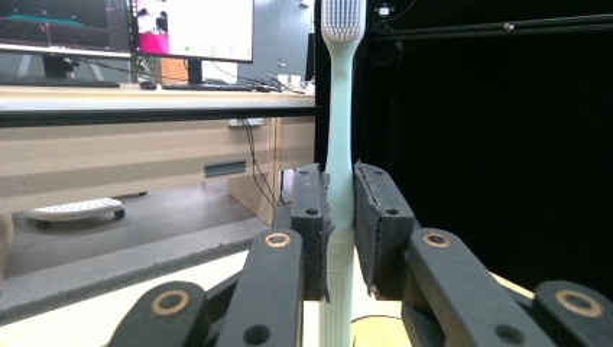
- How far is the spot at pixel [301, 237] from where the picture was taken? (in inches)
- Maybe 2.9in.
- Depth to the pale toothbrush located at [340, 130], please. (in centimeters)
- Close to 10.5cm.
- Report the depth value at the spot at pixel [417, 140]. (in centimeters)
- It's about 137.4cm away.
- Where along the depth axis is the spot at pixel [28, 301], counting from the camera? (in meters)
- Maybe 1.124m.
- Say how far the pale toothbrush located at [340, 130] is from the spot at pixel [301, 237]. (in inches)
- approx 1.8in
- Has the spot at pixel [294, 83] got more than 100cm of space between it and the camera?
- yes
